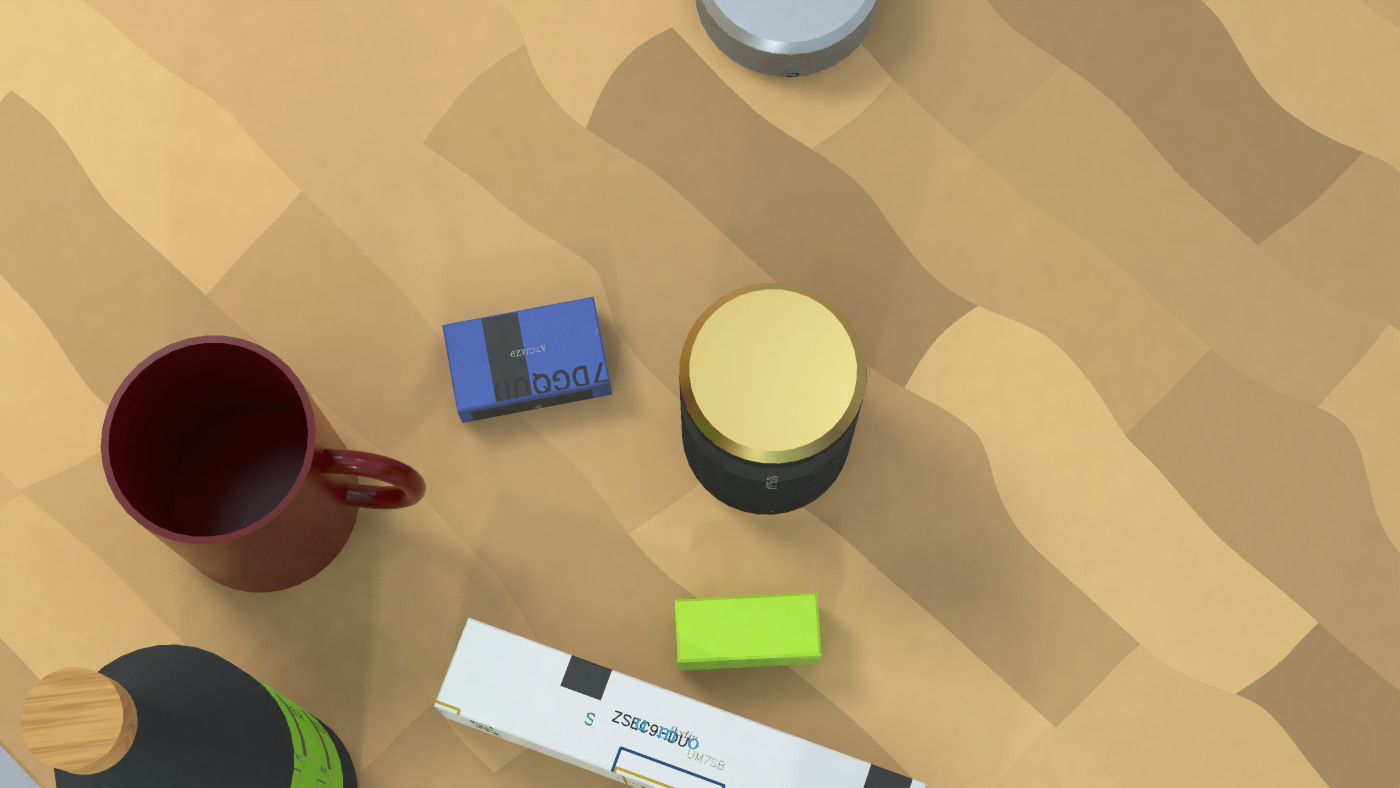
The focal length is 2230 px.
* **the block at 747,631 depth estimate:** 0.934 meters
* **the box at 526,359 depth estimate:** 0.970 meters
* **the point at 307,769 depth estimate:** 0.827 meters
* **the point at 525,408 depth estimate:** 0.982 meters
